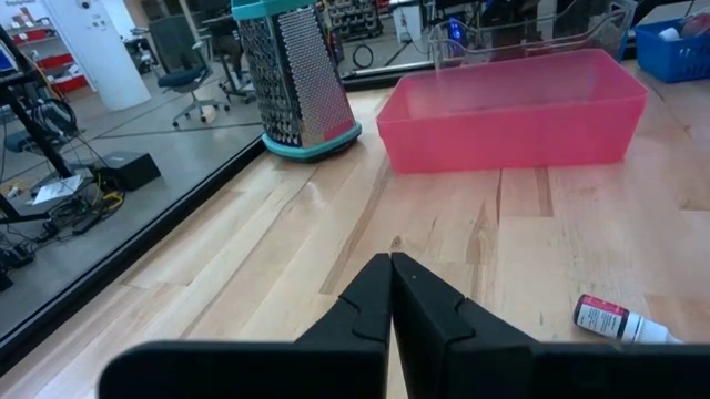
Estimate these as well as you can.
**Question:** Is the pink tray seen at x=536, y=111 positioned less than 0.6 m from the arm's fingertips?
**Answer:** yes

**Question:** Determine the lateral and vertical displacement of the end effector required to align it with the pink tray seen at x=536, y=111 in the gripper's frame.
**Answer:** 0.154 m right / 0.022 m up

